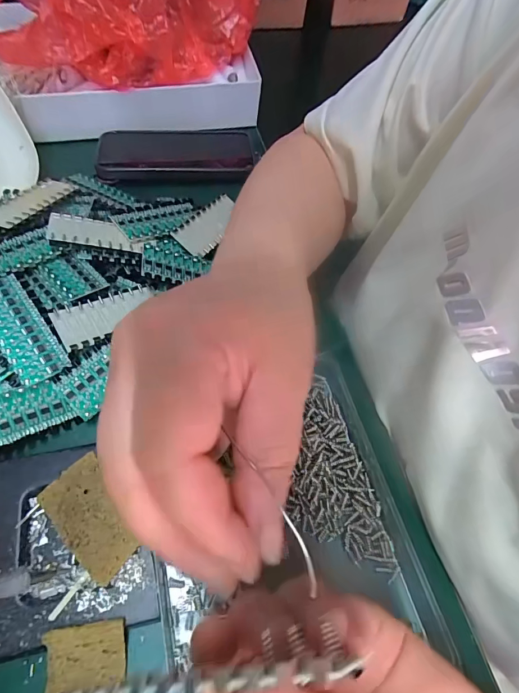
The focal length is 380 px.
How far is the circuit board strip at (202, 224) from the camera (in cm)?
33.0
